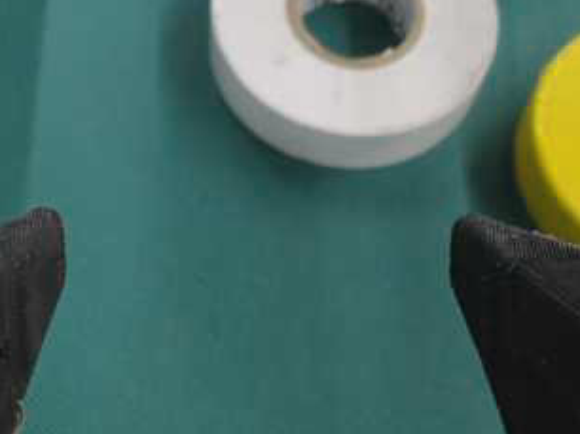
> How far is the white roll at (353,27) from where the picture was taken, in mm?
Estimated at 333 millimetres.
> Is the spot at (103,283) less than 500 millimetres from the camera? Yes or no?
yes
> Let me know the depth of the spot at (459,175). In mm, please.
319 millimetres or so.
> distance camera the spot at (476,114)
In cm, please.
32.8 centimetres.
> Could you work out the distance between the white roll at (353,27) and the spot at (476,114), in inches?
My estimate is 1.6 inches.
